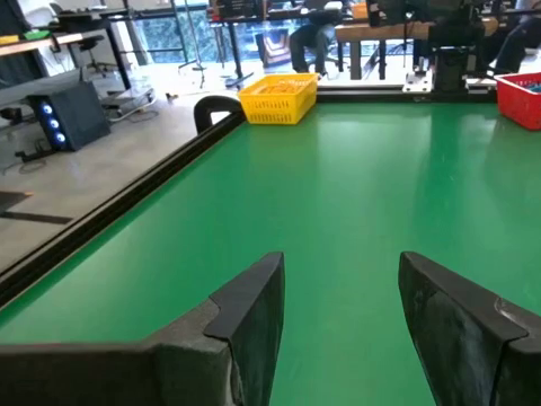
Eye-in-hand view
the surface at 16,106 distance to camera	3.2 metres
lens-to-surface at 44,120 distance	3.1 metres
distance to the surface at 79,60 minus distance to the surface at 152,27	-1.2 metres
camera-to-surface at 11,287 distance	0.3 metres
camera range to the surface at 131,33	4.6 metres
